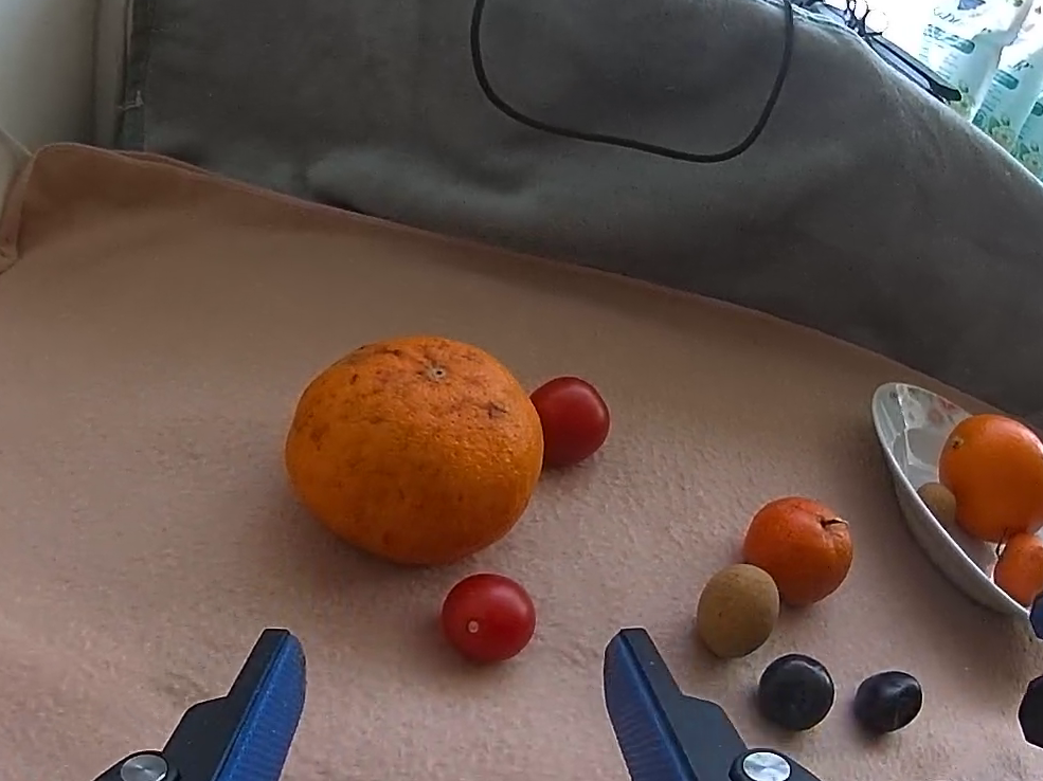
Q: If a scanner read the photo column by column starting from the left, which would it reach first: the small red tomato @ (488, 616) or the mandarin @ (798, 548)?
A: the small red tomato
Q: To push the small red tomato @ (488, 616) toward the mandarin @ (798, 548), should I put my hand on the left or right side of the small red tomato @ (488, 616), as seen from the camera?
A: left
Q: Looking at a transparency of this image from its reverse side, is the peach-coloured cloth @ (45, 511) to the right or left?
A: right
